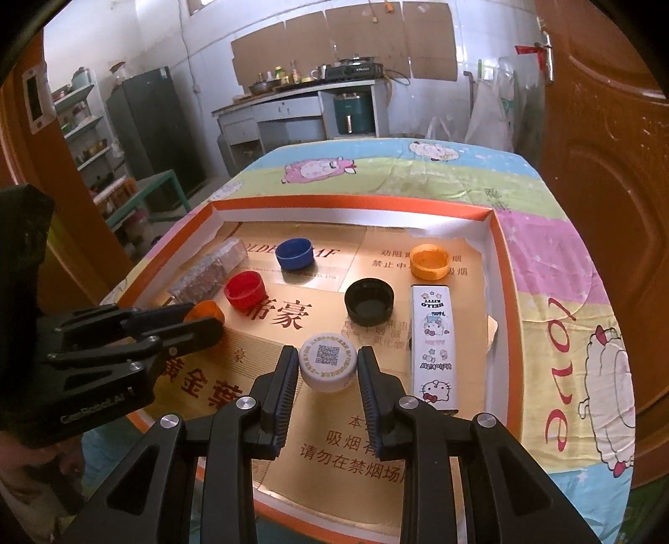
What distance separates the spot at pixel x=231, y=306 from the camera? Report lengths in mm.
Answer: The estimated depth of the spot at pixel x=231, y=306 from the camera is 185 millimeters.
So is the spot at pixel x=161, y=143 further from the camera than 3000 millimeters, would you say? Answer yes or no.
Answer: No
Find the distance between the spot at pixel x=375, y=280 and the camera. Report lengths in mm.
Answer: Relative to the camera, the spot at pixel x=375, y=280 sits at a depth of 161 millimeters.
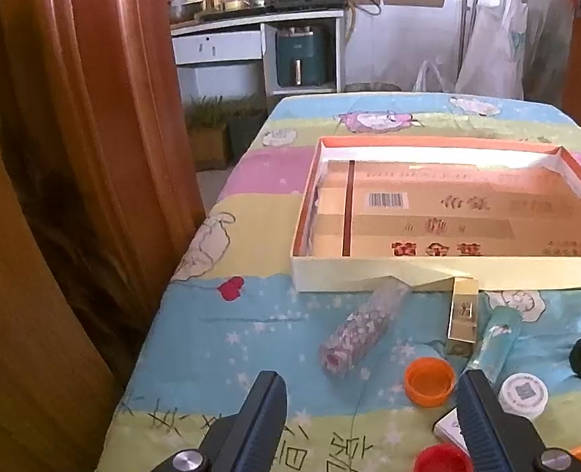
What distance separates the spot at pixel x=388, y=196 from the camera? Report lengths in mm.
Answer: The estimated depth of the spot at pixel x=388, y=196 from the camera is 393 millimeters.
So is the spot at pixel x=513, y=310 further from the camera than 500 millimeters, would you say? Answer yes or no.
Answer: No
Find the distance between the spot at pixel x=375, y=333 and the camera. Report lengths in mm.
Answer: Relative to the camera, the spot at pixel x=375, y=333 sits at a depth of 257 millimeters.
